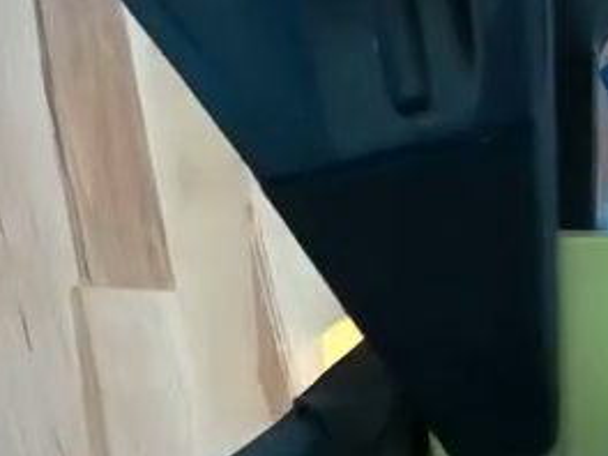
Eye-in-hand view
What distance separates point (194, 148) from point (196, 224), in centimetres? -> The distance is about 4.4 centimetres.
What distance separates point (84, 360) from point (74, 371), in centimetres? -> The distance is about 0.6 centimetres.
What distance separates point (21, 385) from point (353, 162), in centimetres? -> The distance is about 24.1 centimetres.
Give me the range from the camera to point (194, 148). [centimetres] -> Estimated at 38.1 centimetres.
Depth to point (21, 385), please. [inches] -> Approximately 10.9 inches.
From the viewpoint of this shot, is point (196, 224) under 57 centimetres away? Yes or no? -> Yes.
